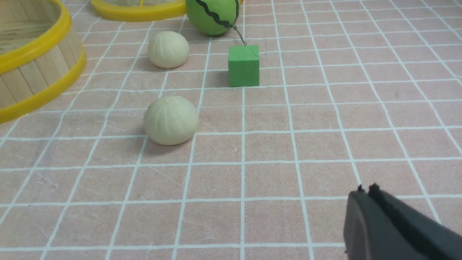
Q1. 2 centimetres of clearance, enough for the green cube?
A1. No.

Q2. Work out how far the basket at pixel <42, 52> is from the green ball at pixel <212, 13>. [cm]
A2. 21.3

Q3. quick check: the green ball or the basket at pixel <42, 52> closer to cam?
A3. basket

